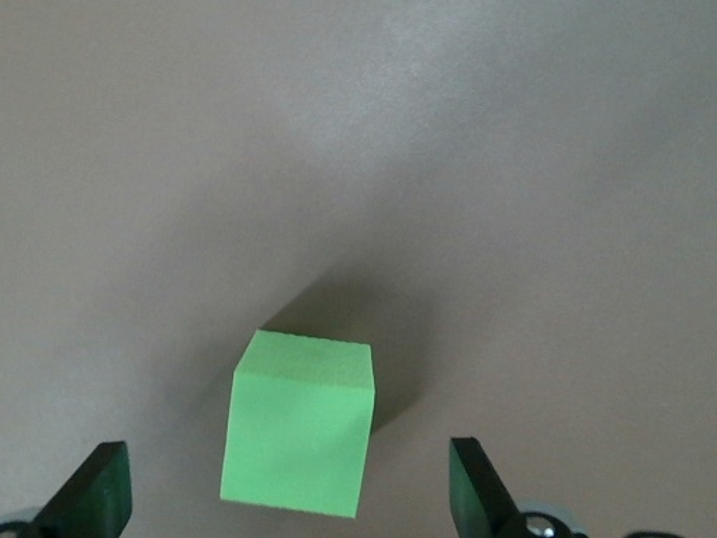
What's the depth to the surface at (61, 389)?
around 11.5 inches
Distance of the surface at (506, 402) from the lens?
around 11.7 inches
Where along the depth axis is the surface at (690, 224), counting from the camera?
around 11.0 inches
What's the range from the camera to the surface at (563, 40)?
around 10.2 inches
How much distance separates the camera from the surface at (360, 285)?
around 11.2 inches
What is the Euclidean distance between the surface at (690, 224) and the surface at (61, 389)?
around 13.5 inches
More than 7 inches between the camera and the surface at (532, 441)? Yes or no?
yes
